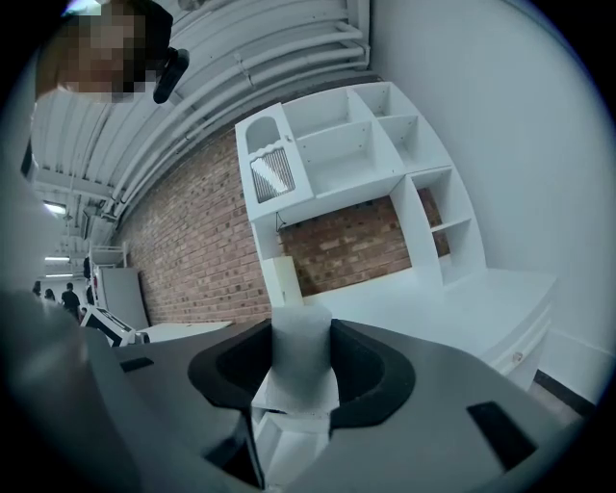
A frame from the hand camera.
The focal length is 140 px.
What distance is pixel (204, 130) from the camera at? -> 41.7 inches.
Does the camera see pixel (349, 234) at a greater distance than pixel (234, 184)? -> No.
What's the depth of pixel (217, 321) in this frame? -> 38.5 inches.
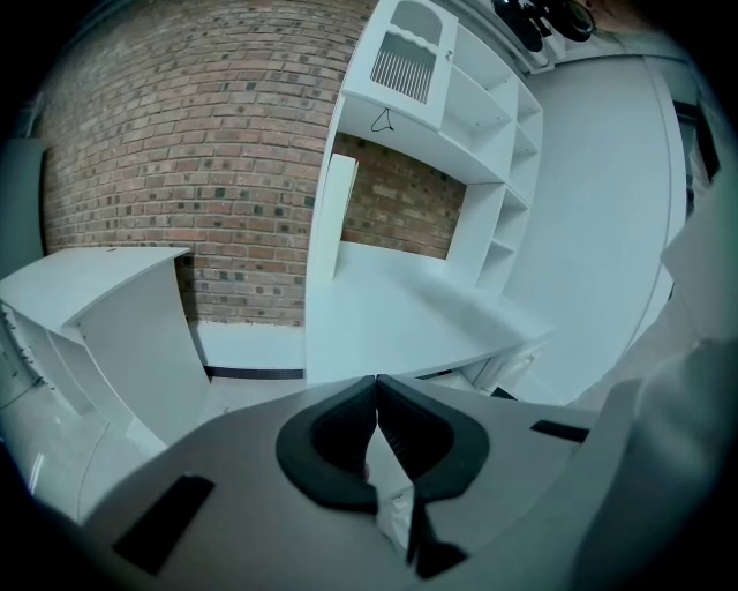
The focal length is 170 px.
What distance is pixel (459, 151) from the camera at? -> 18.5 inches.
Does the camera see pixel (268, 374) at a greater distance than pixel (242, 204)? -> Yes.
What's the depth of pixel (232, 215) in this frame? -> 21.8 inches.
